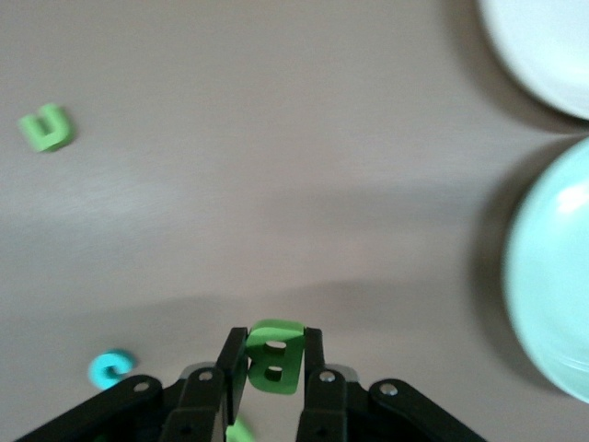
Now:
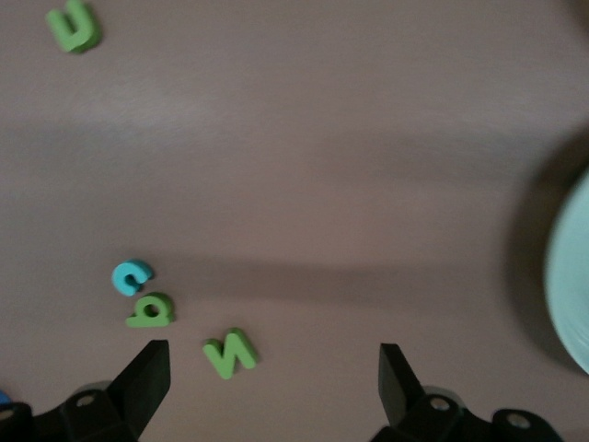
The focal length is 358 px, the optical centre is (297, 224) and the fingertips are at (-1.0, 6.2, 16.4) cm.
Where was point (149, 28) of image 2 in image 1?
[124, 124]
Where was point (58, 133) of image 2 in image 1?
[28, 229]
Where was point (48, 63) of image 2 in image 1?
[18, 163]
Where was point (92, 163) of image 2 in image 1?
[65, 255]
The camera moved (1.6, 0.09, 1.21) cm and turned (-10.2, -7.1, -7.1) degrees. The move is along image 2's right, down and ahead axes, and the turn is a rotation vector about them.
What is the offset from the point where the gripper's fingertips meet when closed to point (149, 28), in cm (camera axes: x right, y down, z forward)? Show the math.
Same point in image 1: (124, 124)
Lens distortion: small
Corrected for the turn = (124, 124) rotated by (10.2, 7.1, 7.1) degrees = (183, 39)
Disparity in x = 183 - 149 = 34 px
Pixels from centre = 183 - 297 = -114 px
Depth = (focal length × move right - pixels from centre × move ahead) / disparity = (358 × 1.6 - (-114) × 1.21) / 34 = (572.8 - (-137.94)) / 34 = 710.74 / 34 = 20.9 cm
Right of the camera ≈ -8.7 cm
Down from the camera ≈ -11.6 cm
Offset = (right, down, depth) - fingertips = (-8.7, -11.6, 20.9) - (-1.0, 6.2, 16.4) = (-7.7, -17.8, 4.5) cm
Between the fingers? no
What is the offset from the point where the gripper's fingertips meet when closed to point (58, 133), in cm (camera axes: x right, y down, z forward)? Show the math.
Same point in image 1: (28, 229)
Lens distortion: small
Corrected for the turn = (28, 229) rotated by (10.2, 7.1, 7.1) degrees = (92, 138)
Disparity in x = 92 - 58 = 34 px
Pixels from centre = 92 - 297 = -205 px
Depth = (focal length × move right - pixels from centre × move ahead) / disparity = (358 × 1.6 - (-205) × 1.21) / 34 = (572.8 - (-248.05)) / 34 = 820.85 / 34 = 24.1 cm
Right of the camera ≈ -16.3 cm
Down from the camera ≈ -6.2 cm
Offset = (right, down, depth) - fingertips = (-16.3, -6.2, 24.1) - (-1.0, 6.2, 16.4) = (-15.3, -12.4, 7.7) cm
Between the fingers? no
